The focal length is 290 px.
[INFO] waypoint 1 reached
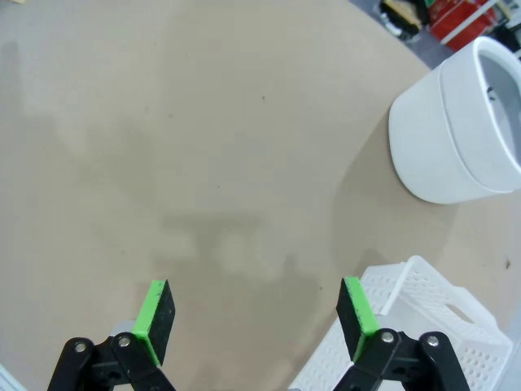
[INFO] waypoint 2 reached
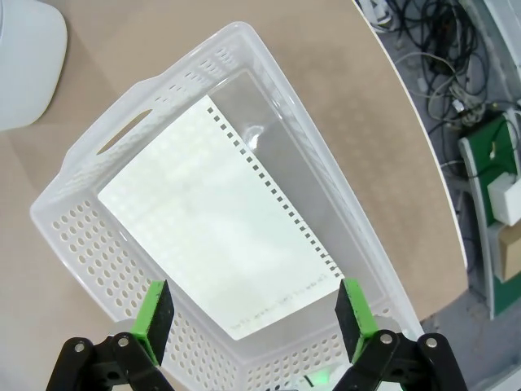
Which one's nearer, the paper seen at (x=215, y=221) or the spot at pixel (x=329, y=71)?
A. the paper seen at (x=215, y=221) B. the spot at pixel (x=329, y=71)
B

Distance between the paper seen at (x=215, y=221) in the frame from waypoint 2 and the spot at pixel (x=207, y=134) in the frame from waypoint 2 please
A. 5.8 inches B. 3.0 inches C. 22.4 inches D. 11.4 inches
B

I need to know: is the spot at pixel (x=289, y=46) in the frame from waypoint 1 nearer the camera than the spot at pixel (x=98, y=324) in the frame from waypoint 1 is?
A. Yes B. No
B

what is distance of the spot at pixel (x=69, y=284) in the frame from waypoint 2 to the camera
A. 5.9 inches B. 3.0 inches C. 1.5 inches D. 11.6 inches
D

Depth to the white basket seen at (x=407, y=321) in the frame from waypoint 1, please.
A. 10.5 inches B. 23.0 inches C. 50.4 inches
A

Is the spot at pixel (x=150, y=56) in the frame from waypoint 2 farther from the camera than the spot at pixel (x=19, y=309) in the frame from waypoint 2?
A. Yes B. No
B

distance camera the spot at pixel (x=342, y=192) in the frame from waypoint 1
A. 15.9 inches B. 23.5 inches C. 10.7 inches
C

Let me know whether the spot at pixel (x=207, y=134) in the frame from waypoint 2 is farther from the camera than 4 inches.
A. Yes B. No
A

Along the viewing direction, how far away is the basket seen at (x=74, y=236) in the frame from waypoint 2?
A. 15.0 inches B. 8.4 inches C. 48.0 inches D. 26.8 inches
B

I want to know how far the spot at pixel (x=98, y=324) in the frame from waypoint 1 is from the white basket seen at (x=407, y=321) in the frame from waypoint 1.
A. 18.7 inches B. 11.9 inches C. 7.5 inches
B

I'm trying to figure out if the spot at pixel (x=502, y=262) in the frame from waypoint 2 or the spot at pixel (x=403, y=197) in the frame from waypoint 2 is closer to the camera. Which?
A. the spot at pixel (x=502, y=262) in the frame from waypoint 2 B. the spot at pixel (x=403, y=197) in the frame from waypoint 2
B

